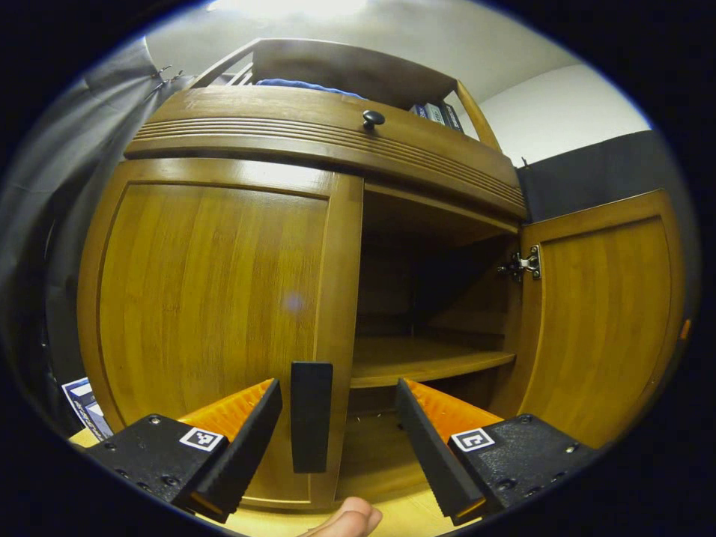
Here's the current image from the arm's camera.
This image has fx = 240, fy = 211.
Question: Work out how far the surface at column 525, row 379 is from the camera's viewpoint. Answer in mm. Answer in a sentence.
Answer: In camera coordinates, the surface at column 525, row 379 has a depth of 250 mm.

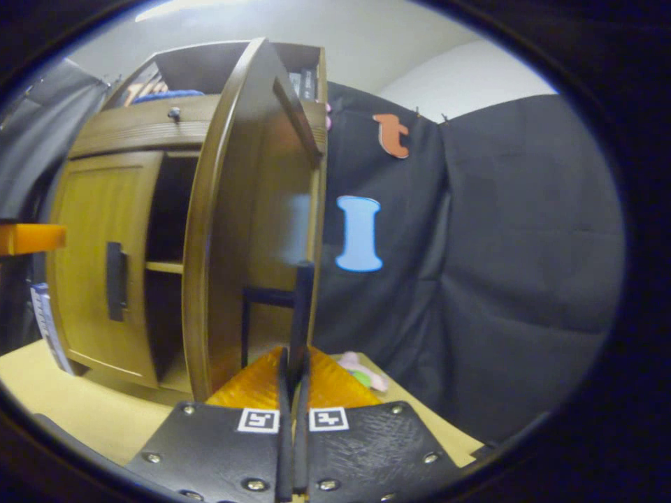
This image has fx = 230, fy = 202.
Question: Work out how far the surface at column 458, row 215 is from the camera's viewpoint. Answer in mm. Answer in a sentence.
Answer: In camera coordinates, the surface at column 458, row 215 has a depth of 904 mm.

